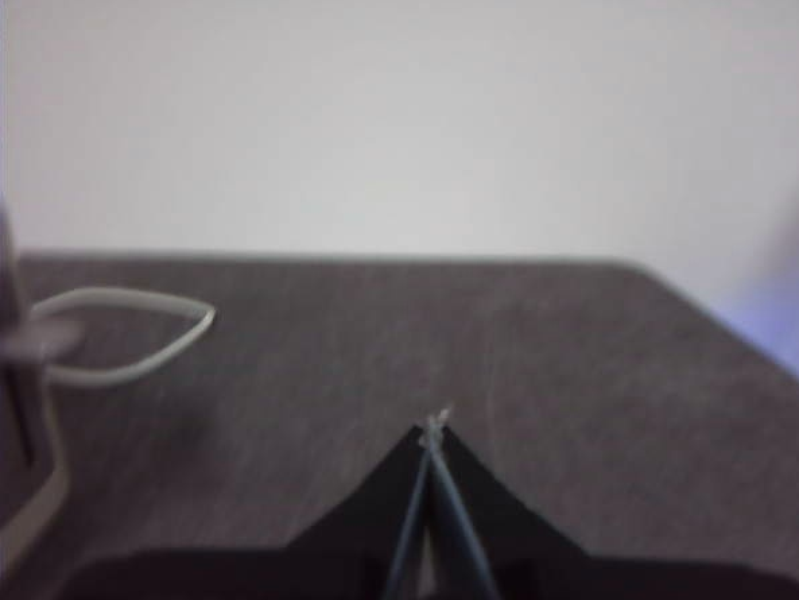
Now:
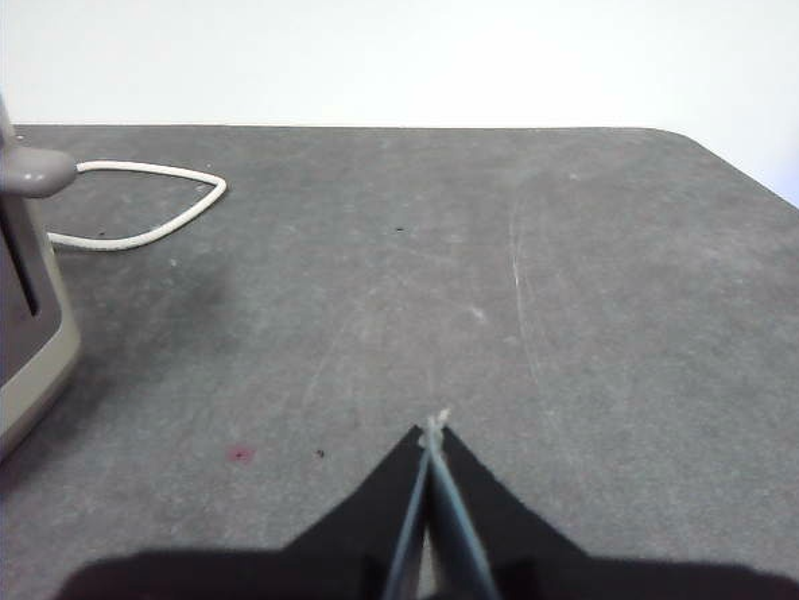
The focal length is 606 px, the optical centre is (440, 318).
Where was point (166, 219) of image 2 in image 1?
[155, 349]
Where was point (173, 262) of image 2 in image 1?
[161, 394]
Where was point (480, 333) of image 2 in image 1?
hidden
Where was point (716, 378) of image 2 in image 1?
[680, 515]
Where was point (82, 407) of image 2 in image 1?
[67, 550]
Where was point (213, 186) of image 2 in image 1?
[202, 314]
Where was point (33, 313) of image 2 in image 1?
[28, 463]
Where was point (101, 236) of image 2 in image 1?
[91, 367]
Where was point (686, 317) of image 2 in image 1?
[650, 452]
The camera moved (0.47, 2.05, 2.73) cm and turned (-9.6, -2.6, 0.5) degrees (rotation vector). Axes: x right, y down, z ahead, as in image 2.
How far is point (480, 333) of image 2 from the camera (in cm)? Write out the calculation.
Match in image 1: hidden, so can't triangulate
Estimated depth ≈ 37.3 cm
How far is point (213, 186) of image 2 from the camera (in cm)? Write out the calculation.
Match in image 1: (202, 314)
Lens distortion: small
Corrected for the turn = (202, 314) rotated by (9.6, 2.6, -0.5) degrees = (230, 214)
Shift in y = 214 - 186 = 28 px
Pixels from centre = 214 - 318 = -104 px
Depth = (focal length * move down - pixels from centre * move ahead) / shift = (606 * 2.05 - (-104) * 2.73) / 28 = (1242.3 - (-283.92)) / 28 = 1526.22 / 28 = 54.5 cm
